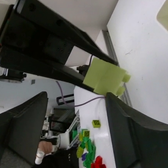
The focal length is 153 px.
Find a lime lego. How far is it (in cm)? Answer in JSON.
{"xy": [106, 76], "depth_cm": 16.6}
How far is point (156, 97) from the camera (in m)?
0.388
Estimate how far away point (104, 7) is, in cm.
69.6
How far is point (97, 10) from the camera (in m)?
0.705
